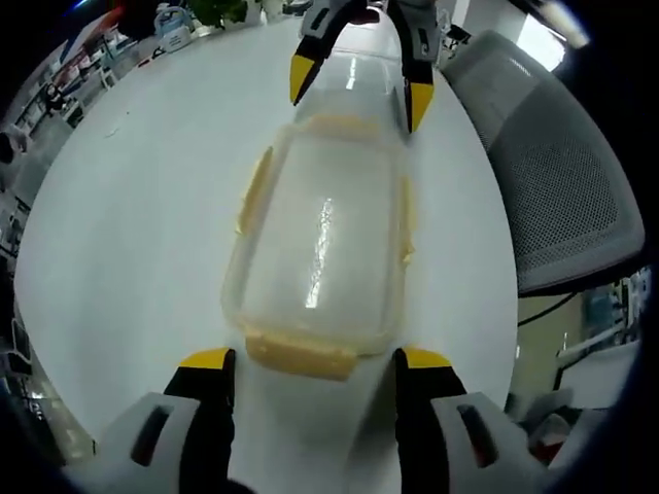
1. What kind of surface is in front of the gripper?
A white tabletop
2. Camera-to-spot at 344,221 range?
0.155 m
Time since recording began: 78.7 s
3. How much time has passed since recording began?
78.7 s
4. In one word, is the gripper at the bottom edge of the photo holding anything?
Nothing
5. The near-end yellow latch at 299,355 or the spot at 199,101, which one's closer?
the near-end yellow latch at 299,355
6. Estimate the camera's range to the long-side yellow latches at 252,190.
0.163 m
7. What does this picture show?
A wide-angle view of a white table in a cluttered room, with a clear container with yellow latches between two pairs of yellow-tipped gripper jaws and a grey mesh chair to the right.
